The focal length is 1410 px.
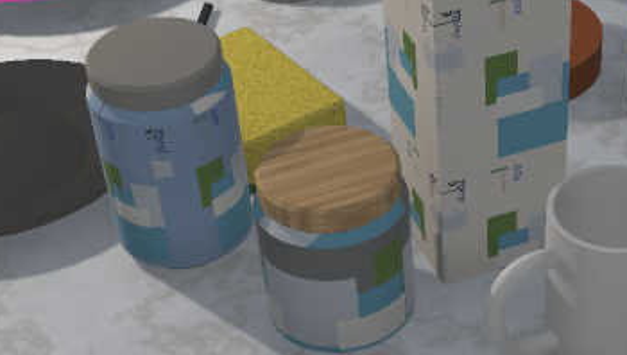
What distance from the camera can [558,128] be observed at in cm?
70.9

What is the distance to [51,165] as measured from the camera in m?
0.860

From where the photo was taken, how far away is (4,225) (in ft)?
2.632

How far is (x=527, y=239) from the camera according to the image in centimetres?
74.7

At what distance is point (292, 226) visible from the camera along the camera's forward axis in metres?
0.667

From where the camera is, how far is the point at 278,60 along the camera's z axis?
0.871 metres
